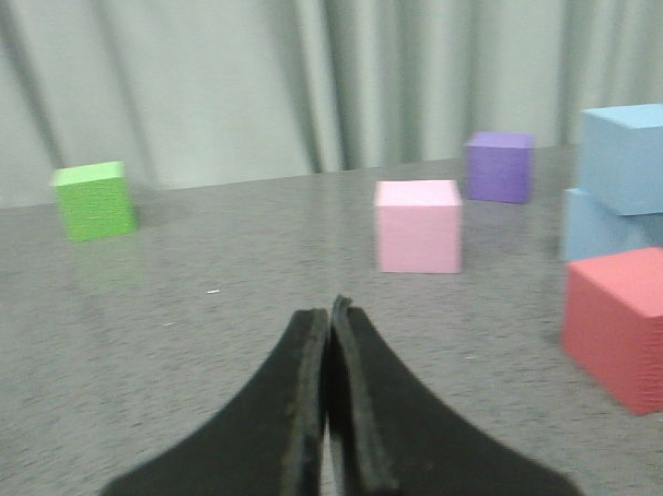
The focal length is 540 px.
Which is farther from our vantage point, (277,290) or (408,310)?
(277,290)

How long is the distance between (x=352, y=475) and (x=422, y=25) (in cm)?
68.0

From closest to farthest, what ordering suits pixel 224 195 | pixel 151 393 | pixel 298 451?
pixel 298 451, pixel 151 393, pixel 224 195

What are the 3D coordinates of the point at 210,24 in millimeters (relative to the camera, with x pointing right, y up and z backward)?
(-138, 256, -603)

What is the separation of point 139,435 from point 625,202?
32.9 centimetres

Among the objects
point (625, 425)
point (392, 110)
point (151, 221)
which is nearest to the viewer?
point (625, 425)

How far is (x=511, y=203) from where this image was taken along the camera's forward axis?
0.558 metres

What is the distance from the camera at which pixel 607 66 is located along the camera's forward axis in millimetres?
723

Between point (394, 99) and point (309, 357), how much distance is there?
2.184 ft

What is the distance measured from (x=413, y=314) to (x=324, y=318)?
0.902 feet

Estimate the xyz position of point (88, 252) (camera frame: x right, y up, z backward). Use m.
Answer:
(-0.233, -0.004, -0.516)

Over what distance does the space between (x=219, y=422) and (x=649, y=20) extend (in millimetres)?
843

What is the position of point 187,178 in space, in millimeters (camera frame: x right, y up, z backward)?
(-183, 89, -680)

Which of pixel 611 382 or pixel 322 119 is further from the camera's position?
pixel 322 119

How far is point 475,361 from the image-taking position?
0.331m

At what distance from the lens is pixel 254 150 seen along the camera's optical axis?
674 mm

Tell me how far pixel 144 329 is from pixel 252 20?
38.9cm

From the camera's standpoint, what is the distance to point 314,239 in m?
0.509

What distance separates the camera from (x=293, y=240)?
509mm

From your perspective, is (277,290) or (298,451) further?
(277,290)

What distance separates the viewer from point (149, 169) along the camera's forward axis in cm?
66.0

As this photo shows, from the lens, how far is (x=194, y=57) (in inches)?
24.42

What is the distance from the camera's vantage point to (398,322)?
37.4 cm
